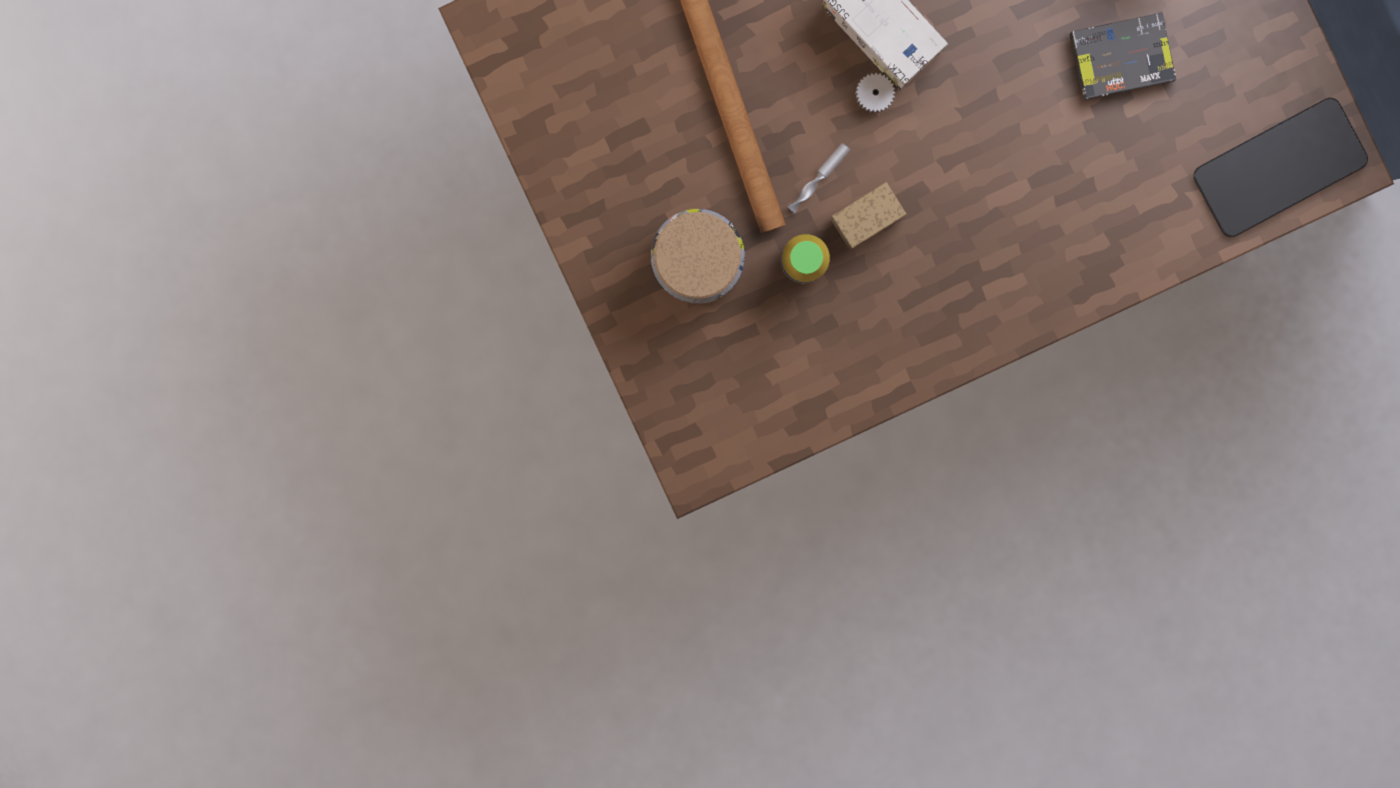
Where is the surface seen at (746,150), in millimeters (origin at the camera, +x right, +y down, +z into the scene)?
(44, -232, 3445)

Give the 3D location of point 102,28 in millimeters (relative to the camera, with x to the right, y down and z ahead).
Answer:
(-677, -414, 4105)

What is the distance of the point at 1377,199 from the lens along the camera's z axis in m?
4.100

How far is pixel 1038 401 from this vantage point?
13.466 feet

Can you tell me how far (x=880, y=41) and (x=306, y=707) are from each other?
3.858 ft

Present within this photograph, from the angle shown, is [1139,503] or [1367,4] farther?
[1139,503]

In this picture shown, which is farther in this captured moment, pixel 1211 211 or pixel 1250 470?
pixel 1250 470

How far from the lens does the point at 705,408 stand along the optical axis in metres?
3.474

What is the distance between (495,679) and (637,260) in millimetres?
802

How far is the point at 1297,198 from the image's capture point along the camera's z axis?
3.460 m

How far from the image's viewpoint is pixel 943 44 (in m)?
3.383

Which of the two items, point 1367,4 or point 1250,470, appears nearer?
point 1367,4

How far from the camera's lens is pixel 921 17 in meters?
3.382

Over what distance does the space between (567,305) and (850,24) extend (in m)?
0.817

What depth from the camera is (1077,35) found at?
3441mm

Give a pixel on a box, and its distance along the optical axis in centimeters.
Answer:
[1122,56], 344.1 centimeters

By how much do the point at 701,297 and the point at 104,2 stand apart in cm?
106.3

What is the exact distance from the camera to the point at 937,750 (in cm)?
411.0
